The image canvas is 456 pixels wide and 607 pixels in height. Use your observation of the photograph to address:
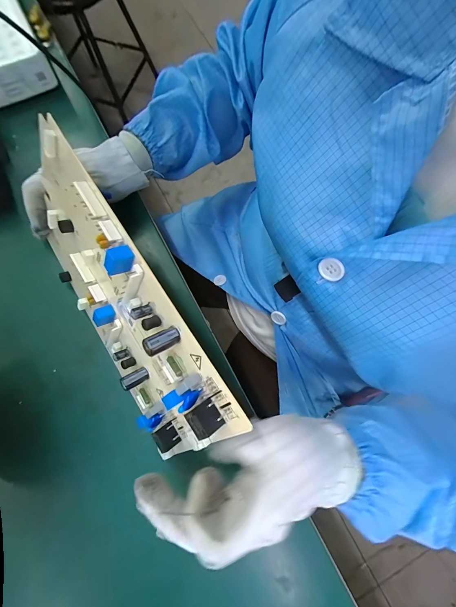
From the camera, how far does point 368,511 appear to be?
0.663ft

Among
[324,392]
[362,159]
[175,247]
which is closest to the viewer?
[362,159]

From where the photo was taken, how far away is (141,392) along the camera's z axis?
0.247 m

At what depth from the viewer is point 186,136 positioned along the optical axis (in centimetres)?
33.1

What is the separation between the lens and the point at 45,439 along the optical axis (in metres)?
0.278

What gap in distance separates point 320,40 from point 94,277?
247 millimetres

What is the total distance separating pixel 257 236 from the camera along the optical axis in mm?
337

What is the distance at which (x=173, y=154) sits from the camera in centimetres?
33.7

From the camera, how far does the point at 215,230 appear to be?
44.7 cm

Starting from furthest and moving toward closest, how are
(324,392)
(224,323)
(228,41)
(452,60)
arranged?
(224,323) > (324,392) > (228,41) > (452,60)

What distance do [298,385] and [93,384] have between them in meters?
0.274

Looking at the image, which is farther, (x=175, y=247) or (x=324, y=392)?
(x=175, y=247)

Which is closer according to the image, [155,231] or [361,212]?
[361,212]

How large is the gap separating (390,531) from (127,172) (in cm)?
40.0

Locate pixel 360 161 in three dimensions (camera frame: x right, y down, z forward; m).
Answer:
(0.091, -0.098, 0.187)

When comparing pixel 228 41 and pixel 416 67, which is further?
pixel 228 41

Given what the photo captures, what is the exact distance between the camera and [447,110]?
0.143m

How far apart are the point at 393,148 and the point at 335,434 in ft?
0.634

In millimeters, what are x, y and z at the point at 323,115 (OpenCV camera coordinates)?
(67, -132, 190)

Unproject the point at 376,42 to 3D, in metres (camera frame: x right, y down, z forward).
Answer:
(0.083, -0.146, 0.152)

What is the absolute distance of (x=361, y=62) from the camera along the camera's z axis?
170mm

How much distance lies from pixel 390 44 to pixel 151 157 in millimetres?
252

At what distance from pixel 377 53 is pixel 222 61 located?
232mm
